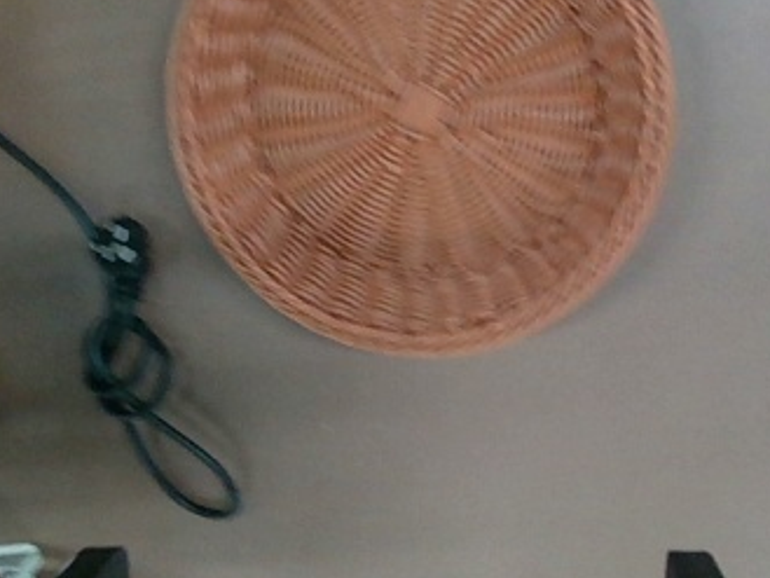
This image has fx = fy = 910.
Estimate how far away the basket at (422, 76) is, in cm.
52.5
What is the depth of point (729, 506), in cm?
64.5
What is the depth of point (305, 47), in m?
0.558
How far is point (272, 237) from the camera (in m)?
0.570
